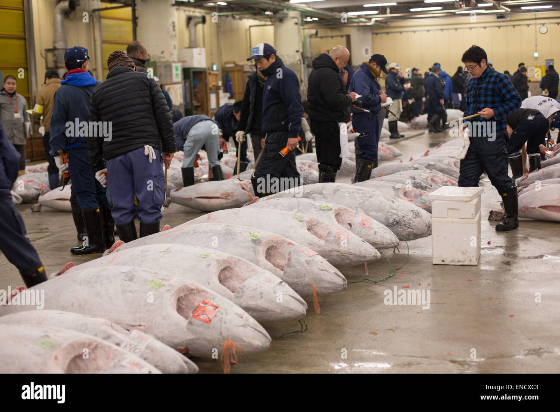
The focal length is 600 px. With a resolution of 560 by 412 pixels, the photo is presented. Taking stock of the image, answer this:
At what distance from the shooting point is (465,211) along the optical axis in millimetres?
4746

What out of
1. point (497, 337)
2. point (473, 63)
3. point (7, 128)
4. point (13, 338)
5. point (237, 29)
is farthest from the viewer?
point (237, 29)

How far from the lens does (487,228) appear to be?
614cm

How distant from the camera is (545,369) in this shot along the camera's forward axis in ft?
9.69

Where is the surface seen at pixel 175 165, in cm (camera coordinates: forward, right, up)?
(964, -168, 65)

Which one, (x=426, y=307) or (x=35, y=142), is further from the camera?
(x=35, y=142)

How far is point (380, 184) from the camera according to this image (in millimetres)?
6180

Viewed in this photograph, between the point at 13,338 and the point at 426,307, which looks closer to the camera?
the point at 13,338

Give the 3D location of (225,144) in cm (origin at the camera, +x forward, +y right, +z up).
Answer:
(961, -87, 99)

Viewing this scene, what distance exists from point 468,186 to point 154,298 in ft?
12.4

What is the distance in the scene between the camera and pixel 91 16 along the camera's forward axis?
55.1ft

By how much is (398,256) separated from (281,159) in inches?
67.8

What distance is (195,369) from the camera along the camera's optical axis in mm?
2824

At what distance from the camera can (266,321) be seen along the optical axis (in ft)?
11.2

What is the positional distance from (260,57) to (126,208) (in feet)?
7.50

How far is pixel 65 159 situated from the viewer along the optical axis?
19.0ft

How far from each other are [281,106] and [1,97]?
18.0ft

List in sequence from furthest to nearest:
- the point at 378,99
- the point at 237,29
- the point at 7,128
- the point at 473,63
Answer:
the point at 237,29, the point at 7,128, the point at 378,99, the point at 473,63

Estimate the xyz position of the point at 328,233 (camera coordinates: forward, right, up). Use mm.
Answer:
(4473, 356, -206)

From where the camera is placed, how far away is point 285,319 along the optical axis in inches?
133

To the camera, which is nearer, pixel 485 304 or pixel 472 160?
pixel 485 304

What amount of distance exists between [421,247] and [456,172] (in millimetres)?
3298
